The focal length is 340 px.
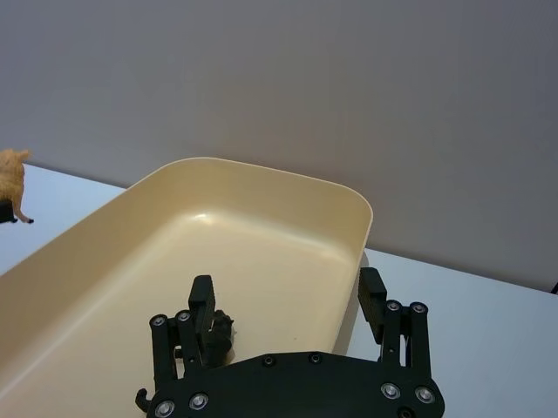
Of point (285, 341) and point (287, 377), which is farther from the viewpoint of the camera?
point (285, 341)

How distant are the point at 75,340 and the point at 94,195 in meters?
0.248

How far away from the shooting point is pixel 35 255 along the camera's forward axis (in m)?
0.284

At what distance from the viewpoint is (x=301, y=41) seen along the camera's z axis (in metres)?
0.313

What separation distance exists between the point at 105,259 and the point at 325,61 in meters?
0.290

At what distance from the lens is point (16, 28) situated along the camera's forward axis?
41.0cm

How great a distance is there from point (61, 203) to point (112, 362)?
282 millimetres

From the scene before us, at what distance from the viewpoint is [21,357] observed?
0.281 m

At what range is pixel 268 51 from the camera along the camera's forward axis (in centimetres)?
32.7

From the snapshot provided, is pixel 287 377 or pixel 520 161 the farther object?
pixel 520 161

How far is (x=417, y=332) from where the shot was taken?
14.1 cm

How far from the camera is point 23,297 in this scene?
27.8 centimetres

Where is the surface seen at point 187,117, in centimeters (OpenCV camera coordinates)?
(-10.8, -10.6, 39.9)

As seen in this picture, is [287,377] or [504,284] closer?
[287,377]

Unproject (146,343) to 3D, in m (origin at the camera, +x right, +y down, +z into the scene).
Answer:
(-0.120, 0.121, 0.304)

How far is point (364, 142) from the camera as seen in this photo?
1.128ft

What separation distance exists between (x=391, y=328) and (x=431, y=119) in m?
0.233

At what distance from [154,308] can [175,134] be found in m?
0.208

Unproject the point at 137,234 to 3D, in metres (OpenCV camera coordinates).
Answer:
(-0.159, 0.029, 0.379)

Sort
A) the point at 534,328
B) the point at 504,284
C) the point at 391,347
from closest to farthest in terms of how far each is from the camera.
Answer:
the point at 391,347
the point at 534,328
the point at 504,284

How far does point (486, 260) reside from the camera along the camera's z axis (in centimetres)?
36.6

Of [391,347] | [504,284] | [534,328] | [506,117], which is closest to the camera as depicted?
[391,347]

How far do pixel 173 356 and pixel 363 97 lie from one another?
275 mm
